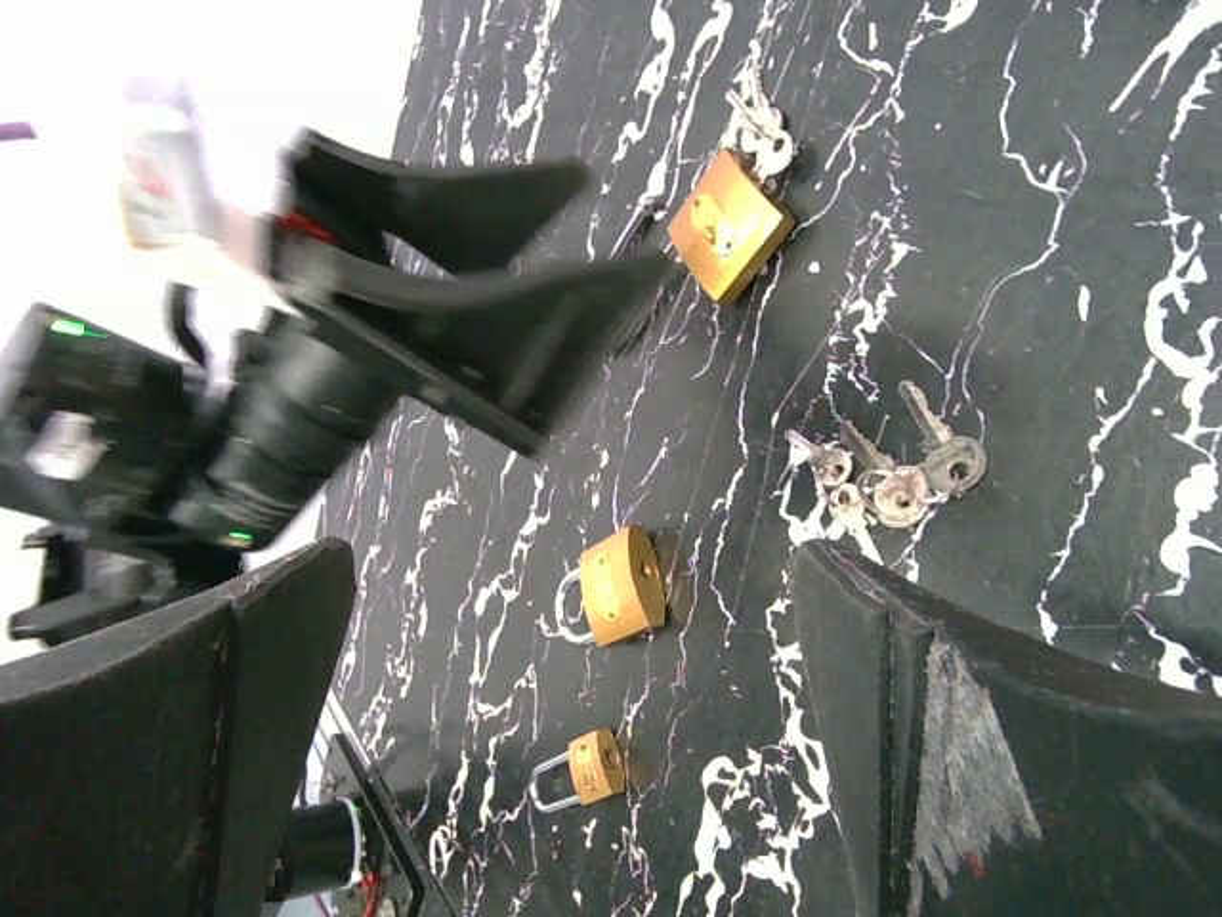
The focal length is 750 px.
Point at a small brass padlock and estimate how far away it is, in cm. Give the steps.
Position in the image: (728, 228)
Opposite edges: (693, 272), (758, 187)
Size in pixels = √((758 - 693)² + (272 - 187)²) = 107 px
Physical size ≈ 4.4 cm
Distance from the camera = focal length × physical size / size in pixels = 750 × 4.4 / 107 = 30.8 cm
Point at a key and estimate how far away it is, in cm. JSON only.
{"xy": [957, 459], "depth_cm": 23.9}
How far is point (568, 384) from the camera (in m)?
0.27
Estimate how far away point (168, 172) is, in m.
0.21
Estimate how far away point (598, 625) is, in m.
0.35
